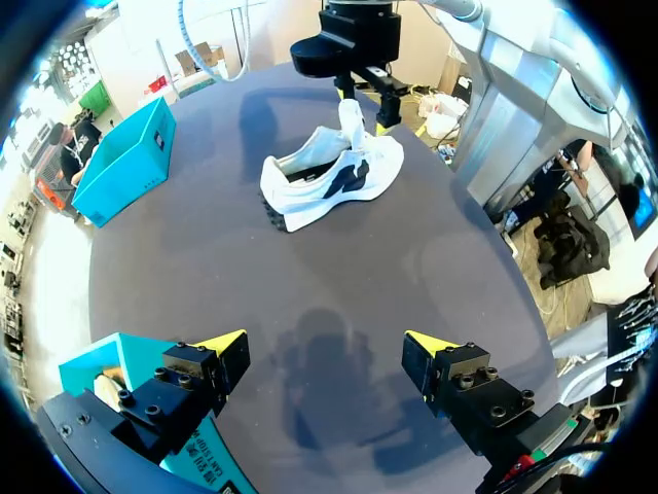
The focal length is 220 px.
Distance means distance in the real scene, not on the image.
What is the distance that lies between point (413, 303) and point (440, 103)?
2361mm

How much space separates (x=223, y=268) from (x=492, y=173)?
0.842 metres

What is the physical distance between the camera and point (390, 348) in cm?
28.3

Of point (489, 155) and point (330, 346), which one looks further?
point (489, 155)

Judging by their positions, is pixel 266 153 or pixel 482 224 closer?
pixel 482 224

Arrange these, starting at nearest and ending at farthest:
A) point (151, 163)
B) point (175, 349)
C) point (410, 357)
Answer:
point (175, 349), point (410, 357), point (151, 163)

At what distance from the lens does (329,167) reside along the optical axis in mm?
362

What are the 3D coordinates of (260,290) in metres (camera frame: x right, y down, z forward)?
(-0.101, 0.059, 0.317)

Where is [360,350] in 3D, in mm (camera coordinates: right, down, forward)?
(47, 138, 282)

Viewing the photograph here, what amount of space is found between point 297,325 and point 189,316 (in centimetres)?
18.4

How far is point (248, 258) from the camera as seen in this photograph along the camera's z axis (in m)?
0.338

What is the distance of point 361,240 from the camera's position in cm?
35.3

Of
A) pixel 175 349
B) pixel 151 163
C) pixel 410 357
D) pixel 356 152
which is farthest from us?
pixel 151 163

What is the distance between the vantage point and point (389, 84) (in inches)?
6.58

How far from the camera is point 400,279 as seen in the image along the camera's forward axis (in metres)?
0.326

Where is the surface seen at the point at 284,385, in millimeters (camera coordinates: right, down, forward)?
(-60, 187, 260)

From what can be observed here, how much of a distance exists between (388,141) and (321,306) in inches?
12.37

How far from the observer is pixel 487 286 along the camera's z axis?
0.318 m

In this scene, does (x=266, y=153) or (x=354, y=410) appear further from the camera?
(x=266, y=153)

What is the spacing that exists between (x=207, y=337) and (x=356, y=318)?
23.2 cm

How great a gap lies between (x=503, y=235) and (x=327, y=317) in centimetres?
107.5

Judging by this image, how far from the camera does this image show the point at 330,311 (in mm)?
306

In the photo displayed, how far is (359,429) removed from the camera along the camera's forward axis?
231 mm
